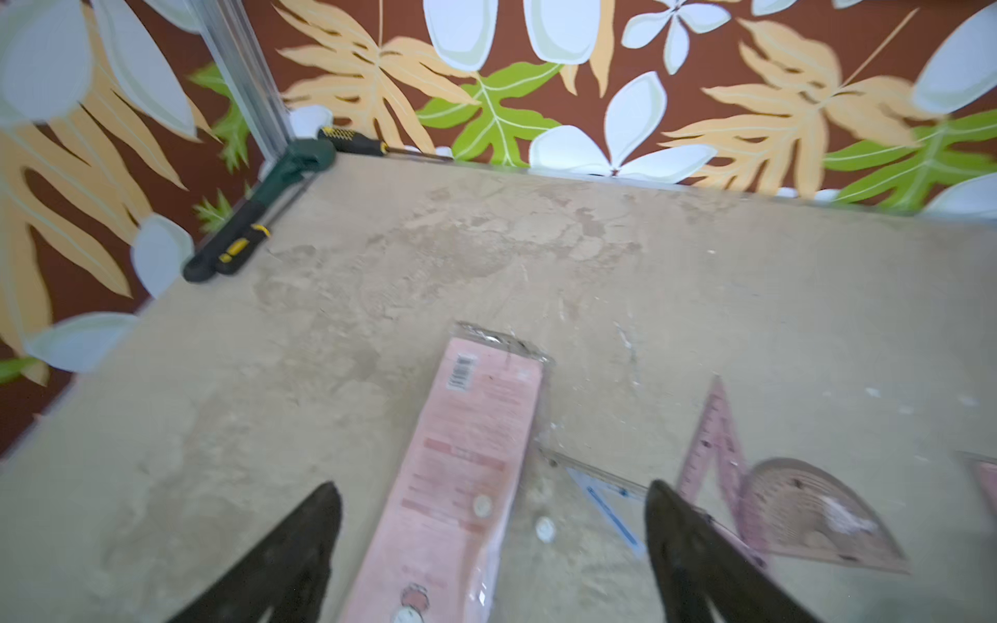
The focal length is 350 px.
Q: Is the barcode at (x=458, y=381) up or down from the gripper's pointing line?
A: Down.
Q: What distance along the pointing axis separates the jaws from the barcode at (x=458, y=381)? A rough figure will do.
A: 16 cm.
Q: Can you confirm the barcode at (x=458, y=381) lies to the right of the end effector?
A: No.
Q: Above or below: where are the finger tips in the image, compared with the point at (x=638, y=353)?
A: Below.
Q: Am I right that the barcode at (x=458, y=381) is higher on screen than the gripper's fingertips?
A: Yes.
